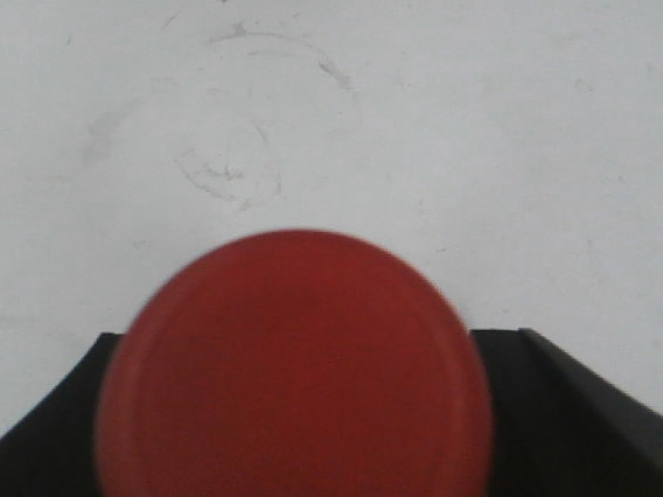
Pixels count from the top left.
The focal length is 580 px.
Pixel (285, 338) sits 8.1 centimeters from the camera.
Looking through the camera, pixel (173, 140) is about 16.3 centimeters away.
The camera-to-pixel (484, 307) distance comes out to 14.4 centimeters.
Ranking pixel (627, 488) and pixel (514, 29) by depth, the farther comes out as pixel (514, 29).
